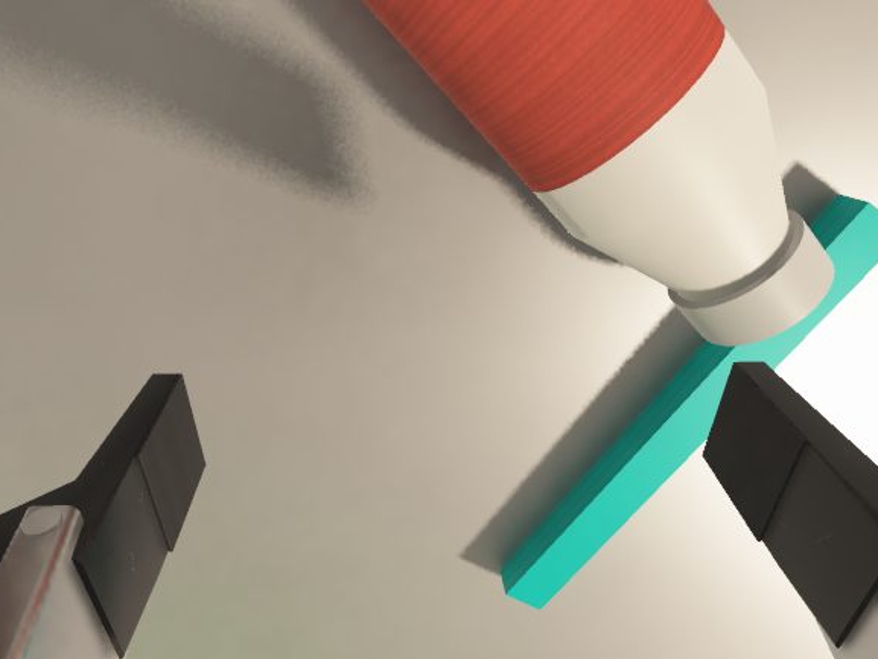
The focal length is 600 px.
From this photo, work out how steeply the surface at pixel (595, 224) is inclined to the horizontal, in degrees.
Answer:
56
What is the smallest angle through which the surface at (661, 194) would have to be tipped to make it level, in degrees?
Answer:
20
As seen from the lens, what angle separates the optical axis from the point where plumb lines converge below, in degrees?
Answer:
23
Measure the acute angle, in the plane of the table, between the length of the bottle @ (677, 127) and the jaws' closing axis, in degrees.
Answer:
46
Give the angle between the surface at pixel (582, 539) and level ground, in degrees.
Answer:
0
